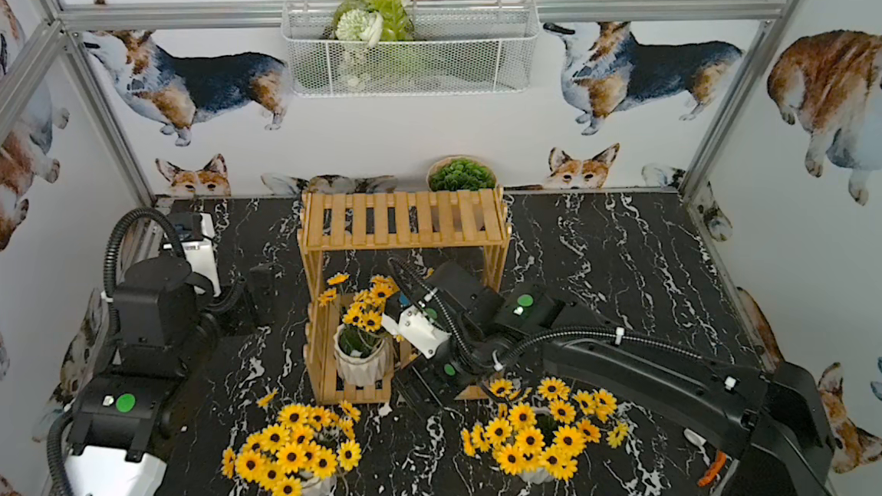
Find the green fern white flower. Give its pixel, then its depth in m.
(373, 16), 0.828 m
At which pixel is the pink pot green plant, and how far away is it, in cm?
(452, 172), 111.1 cm
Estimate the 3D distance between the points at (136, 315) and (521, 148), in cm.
90.7
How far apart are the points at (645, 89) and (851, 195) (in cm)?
38.6
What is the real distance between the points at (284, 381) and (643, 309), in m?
0.659
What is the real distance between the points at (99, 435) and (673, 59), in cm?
106.6
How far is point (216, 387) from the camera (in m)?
0.961
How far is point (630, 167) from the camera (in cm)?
125.4
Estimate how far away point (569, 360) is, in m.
0.532
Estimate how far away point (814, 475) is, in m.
0.415
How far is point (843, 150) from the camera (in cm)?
87.3
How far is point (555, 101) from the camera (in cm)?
111.2
